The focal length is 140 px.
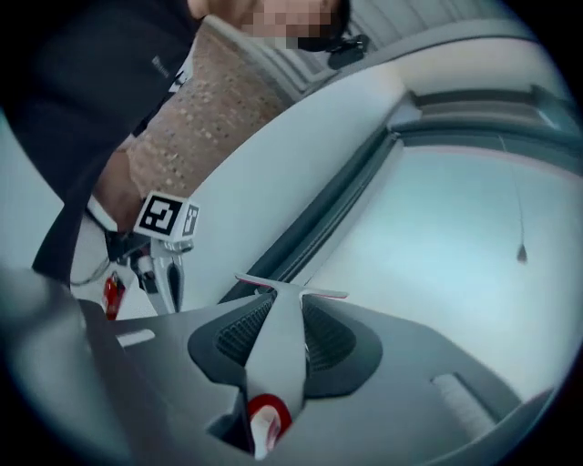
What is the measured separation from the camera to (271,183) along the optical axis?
35.7cm

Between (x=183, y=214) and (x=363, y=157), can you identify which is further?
(x=363, y=157)

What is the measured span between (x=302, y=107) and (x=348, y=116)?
197 mm

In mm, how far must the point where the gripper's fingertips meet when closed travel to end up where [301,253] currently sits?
256

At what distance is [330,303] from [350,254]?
0.310 metres

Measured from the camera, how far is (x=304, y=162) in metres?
0.381

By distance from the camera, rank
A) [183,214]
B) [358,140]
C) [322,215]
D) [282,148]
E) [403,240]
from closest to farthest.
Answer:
[183,214], [403,240], [282,148], [322,215], [358,140]

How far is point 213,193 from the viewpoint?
0.985 feet

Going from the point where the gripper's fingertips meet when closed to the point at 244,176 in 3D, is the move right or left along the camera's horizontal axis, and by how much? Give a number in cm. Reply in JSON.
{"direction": "left", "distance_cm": 11.0}

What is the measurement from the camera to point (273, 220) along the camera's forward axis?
0.388m

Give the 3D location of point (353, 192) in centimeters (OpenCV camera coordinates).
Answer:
(19.0, -11.0, 39.1)

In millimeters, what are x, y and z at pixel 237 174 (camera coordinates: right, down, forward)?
(-133, -133, 313)

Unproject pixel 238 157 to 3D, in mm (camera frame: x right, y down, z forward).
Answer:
(-130, -172, 302)

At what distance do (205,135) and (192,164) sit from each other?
32.6 centimetres

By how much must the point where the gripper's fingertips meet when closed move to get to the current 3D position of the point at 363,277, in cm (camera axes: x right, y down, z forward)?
(17.7, 6.3, 19.1)

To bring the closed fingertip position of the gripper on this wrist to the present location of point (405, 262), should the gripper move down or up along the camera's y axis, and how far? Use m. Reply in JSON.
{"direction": "down", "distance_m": 0.023}

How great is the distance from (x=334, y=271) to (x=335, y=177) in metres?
0.304

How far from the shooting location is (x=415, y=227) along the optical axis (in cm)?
28.1

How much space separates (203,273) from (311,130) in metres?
0.521

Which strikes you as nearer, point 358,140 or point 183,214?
point 183,214

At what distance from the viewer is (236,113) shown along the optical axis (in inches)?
44.97

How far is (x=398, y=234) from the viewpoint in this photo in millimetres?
304

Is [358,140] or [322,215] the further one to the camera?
[358,140]

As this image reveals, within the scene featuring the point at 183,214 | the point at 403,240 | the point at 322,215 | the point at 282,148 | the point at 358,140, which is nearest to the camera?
the point at 183,214

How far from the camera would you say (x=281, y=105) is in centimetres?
127.5

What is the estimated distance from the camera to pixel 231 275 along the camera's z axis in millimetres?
377

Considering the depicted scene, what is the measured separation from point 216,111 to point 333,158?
1499 mm
